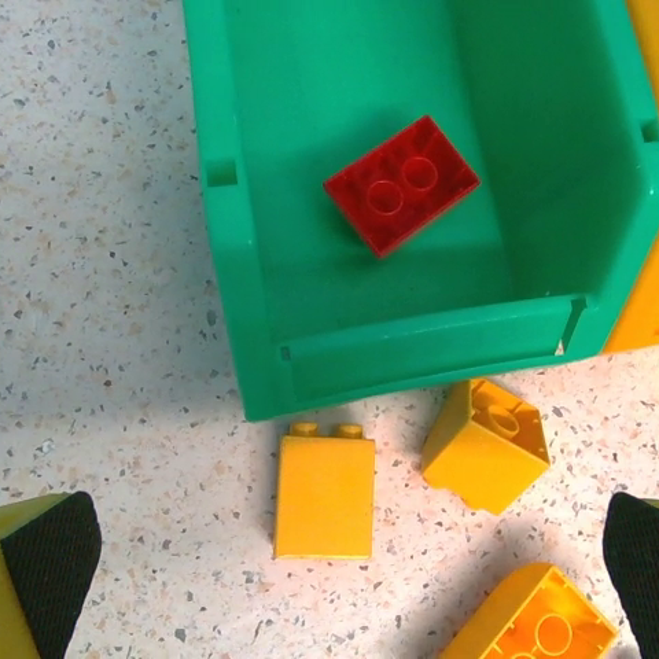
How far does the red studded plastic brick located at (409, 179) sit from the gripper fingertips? I'd put it at 132 mm.
